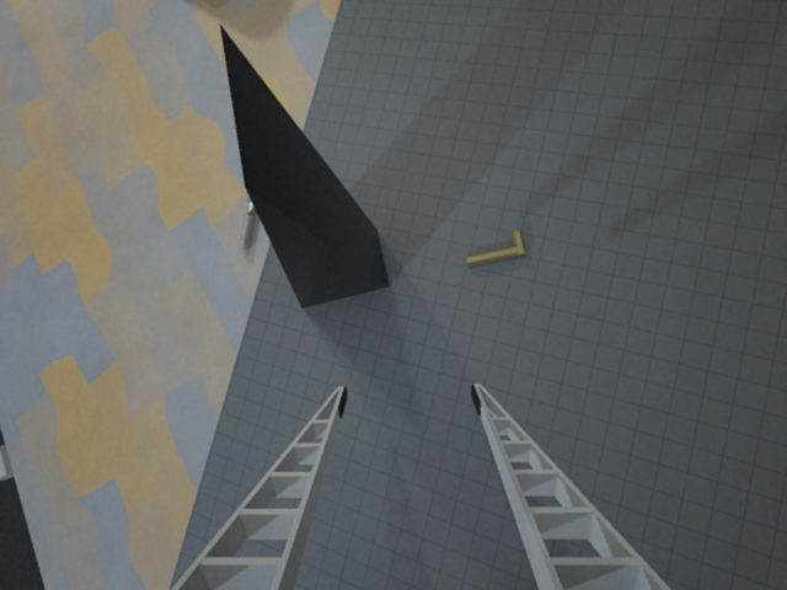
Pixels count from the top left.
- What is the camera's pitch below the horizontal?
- ~77°
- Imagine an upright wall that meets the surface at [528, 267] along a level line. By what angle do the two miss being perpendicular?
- ~0°
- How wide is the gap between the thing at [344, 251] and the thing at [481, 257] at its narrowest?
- ~5.8 cm
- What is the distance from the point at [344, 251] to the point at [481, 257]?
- ~11.4 cm
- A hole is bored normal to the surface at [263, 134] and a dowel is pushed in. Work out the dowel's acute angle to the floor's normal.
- ~90°
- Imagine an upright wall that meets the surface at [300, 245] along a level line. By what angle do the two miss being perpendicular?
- ~90°
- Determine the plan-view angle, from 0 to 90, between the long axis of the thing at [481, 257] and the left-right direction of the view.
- ~10°
